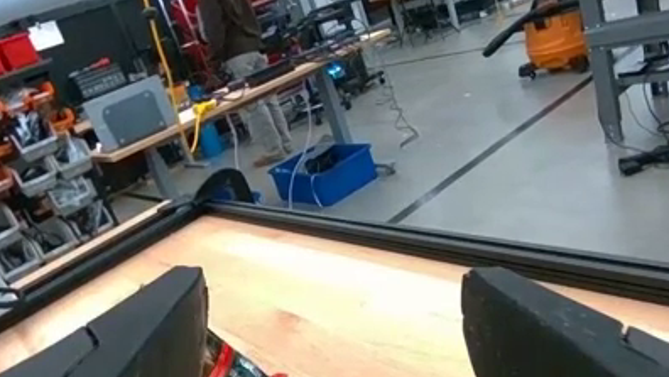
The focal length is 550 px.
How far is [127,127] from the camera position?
7.701 ft

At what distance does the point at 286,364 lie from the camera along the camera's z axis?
423mm

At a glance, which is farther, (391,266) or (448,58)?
(448,58)

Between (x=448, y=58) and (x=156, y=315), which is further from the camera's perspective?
(x=448, y=58)

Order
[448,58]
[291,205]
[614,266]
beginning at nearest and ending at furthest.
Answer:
[614,266]
[291,205]
[448,58]

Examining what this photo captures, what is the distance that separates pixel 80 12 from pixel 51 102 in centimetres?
293.4

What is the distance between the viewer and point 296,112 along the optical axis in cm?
465.8

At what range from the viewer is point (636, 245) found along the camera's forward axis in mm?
1867

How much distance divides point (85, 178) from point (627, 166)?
2.273 meters

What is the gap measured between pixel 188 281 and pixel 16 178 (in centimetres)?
239.4

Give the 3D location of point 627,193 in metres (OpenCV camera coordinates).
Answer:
(1.108, 0.019, 2.189)

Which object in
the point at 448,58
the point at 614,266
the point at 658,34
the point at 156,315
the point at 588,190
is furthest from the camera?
the point at 448,58

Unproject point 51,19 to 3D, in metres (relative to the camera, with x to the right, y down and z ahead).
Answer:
(-2.492, -1.488, 4.575)

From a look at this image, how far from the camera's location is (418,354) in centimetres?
38.9

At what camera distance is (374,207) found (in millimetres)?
2843

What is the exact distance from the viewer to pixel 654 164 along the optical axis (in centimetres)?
233.7

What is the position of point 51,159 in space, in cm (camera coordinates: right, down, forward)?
(-117.3, -11.9, 215.8)

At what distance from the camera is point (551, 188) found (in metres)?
2.428

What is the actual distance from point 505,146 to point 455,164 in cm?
28.9

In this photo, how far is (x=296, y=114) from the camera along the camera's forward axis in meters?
4.664

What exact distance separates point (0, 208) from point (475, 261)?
7.419 ft

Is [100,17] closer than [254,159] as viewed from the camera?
No

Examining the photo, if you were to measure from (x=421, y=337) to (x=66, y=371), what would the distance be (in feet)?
1.202
